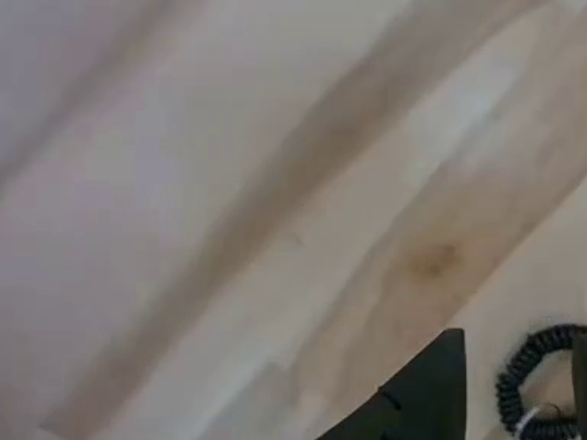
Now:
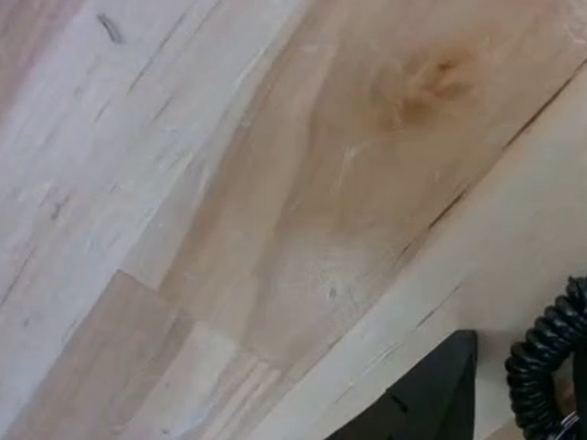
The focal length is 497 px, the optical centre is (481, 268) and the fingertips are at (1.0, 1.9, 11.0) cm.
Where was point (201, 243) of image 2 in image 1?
[312, 348]
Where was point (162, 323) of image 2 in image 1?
[286, 392]
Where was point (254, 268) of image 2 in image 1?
[342, 357]
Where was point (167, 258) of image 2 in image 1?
[296, 354]
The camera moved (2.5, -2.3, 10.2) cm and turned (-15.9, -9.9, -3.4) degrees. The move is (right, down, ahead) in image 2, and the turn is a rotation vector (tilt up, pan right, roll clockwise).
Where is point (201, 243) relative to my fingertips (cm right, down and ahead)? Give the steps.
Match in image 1: (312, 348)
Lens distortion: small
Without the rotation = (312, 348) rotated by (15.9, 9.9, 3.4) degrees = (404, 201)
Shift in x = 404 - 201 = 203 px
Pixels from centre = 404 - 481 = -77 px
Depth = (focal length * move right - pixels from centre * move ahead) / shift = (497 * 2.5 - (-77) * 10.2) / 203 = (1242.5 - (-785.4)) / 203 = 2027.9 / 203 = 10.0 cm
Right of the camera = (x - centre x) * depth / focal length = (201 - 481) * 10.0 / 497 = -5.6 cm
Down from the camera = (y - centre y) * depth / focal length = (243 - 268) * 10.0 / 497 = -0.5 cm
From the fingertips = (right, down, depth) - fingertips = (-5.6, -0.5, 10.0) - (1.0, 1.9, 11.0) = (-6.6, -2.4, -1.0) cm
Would the fingertips close on that exact spot? no
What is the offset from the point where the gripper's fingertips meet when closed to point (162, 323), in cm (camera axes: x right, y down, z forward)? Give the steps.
Match in image 1: (286, 392)
Lens distortion: small
Without the rotation = (286, 392) rotated by (15.9, 9.9, 3.4) degrees = (381, 240)
Shift in x = 381 - 162 = 219 px
Pixels from centre = 381 - 481 = -100 px
Depth = (focal length * move right - pixels from centre * move ahead) / shift = (497 * 2.5 - (-100) * 10.2) / 219 = (1242.5 - (-1020)) / 219 = 2262.5 / 219 = 10.3 cm
Right of the camera = (x - centre x) * depth / focal length = (162 - 481) * 10.3 / 497 = -6.6 cm
Down from the camera = (y - centre y) * depth / focal length = (323 - 268) * 10.3 / 497 = 1.1 cm
From the fingertips = (right, down, depth) - fingertips = (-6.6, 1.1, 10.3) - (1.0, 1.9, 11.0) = (-7.6, -0.8, -0.7) cm
Would the fingertips close on that exact spot? no
